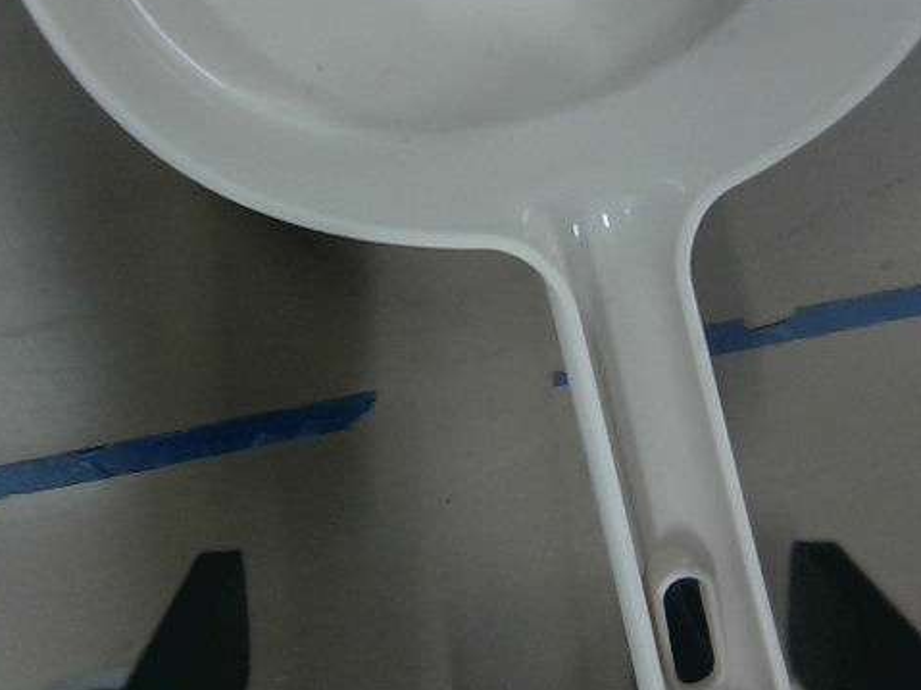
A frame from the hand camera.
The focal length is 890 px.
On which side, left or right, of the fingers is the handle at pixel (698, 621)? right
